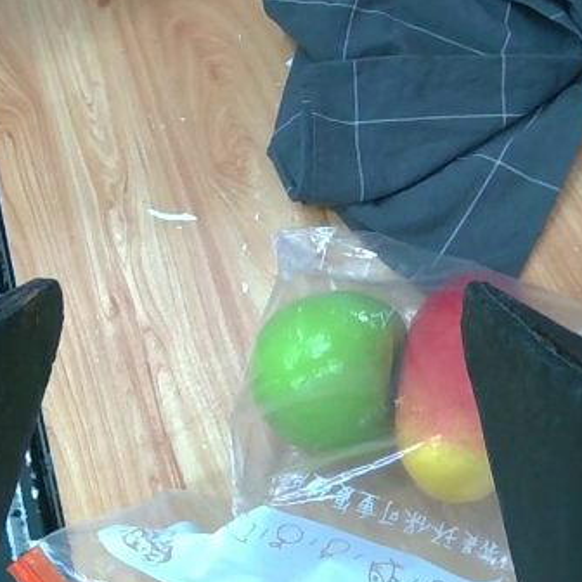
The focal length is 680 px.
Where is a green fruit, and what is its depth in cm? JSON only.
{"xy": [321, 369], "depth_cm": 29.9}
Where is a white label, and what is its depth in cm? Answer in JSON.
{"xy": [283, 570], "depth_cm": 22.3}
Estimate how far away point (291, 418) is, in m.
0.304
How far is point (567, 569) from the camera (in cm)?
9.5
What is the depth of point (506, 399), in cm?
12.1
